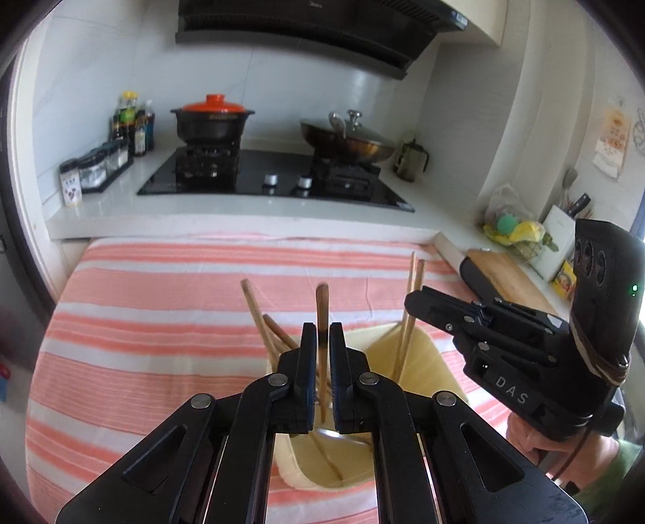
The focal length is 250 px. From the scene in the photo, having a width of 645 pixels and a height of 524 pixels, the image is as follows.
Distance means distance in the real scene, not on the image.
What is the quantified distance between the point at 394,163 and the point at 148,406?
1.206 metres

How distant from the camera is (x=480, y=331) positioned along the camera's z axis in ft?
0.380

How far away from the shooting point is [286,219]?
49.7 cm

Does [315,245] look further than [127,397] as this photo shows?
Yes

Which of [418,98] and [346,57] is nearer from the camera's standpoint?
[346,57]

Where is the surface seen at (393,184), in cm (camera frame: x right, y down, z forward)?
(27.9, -31.3, 88.6)

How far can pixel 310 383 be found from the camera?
7.6 cm

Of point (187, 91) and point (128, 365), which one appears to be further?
point (187, 91)

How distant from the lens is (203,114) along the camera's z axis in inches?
19.35

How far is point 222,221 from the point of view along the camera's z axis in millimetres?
454

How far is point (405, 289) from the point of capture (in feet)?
1.594

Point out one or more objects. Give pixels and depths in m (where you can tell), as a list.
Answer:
- cutting board (508, 274): 0.503 m
- striped tablecloth (161, 322): 0.295 m
- red-lidded pot (212, 117): 0.506 m
- cream utensil holder (427, 362): 0.219 m
- metal spoon (334, 433)
- lidded wok (350, 139): 0.588 m

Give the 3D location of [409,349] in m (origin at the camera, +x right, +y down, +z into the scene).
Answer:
(0.092, 0.085, 0.235)

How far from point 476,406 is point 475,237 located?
1.855ft

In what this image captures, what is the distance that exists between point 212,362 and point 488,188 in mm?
929

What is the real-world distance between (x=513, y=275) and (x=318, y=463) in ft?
2.064

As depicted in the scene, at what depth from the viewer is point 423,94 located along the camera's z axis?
2.897 ft

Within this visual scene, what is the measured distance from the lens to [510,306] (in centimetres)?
14.3
